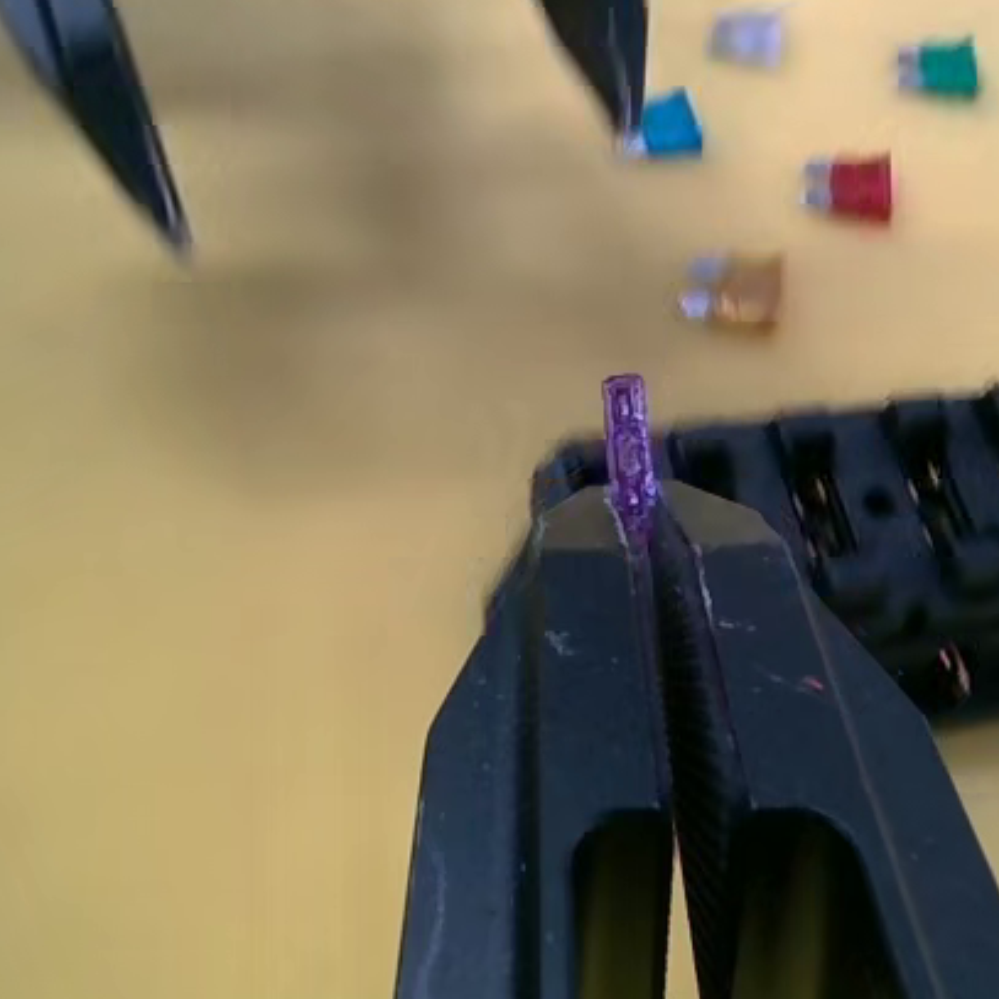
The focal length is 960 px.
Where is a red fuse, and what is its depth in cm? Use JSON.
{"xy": [852, 187], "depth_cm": 19.4}
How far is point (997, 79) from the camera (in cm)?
21.5
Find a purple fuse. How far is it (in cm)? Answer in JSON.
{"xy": [629, 462], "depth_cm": 9.9}
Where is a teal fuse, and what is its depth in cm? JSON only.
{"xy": [941, 69], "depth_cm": 21.3}
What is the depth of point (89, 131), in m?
0.136
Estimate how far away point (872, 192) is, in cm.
19.3
